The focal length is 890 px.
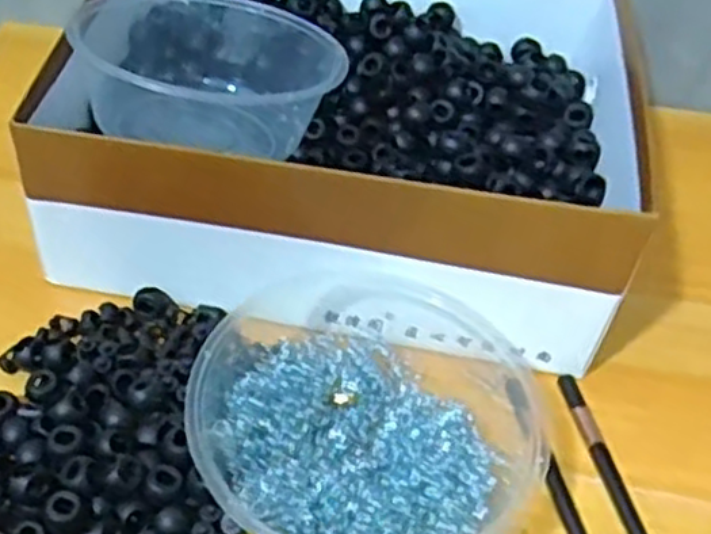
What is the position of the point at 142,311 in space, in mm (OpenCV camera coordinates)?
(-111, 23, 455)

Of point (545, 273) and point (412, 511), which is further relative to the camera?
point (545, 273)

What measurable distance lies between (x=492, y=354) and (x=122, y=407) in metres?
0.184

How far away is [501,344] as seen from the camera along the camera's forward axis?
45.7 centimetres

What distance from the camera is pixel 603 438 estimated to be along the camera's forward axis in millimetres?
438

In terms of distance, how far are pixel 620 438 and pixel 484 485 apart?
90 millimetres

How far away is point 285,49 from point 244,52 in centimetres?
2.7

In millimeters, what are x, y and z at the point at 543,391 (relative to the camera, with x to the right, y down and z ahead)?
(89, 60, 449)

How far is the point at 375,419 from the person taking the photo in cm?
40.6

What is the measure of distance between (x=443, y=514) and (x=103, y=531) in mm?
140

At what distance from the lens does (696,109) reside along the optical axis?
2.049 feet

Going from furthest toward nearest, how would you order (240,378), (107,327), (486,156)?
1. (486,156)
2. (107,327)
3. (240,378)

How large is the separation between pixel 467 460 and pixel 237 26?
0.932 ft

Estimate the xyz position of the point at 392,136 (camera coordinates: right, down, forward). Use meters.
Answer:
(0.020, -0.076, 0.519)

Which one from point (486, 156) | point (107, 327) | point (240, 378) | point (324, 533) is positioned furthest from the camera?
point (486, 156)

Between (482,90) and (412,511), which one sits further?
(482,90)

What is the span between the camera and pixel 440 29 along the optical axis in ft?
1.808

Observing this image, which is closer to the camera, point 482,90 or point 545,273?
point 545,273

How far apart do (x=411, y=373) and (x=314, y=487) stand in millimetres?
86

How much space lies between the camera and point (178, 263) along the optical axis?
456mm

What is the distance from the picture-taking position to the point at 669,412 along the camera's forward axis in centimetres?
45.5

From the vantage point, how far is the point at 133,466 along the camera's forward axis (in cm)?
37.5

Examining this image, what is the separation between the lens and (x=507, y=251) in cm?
41.6
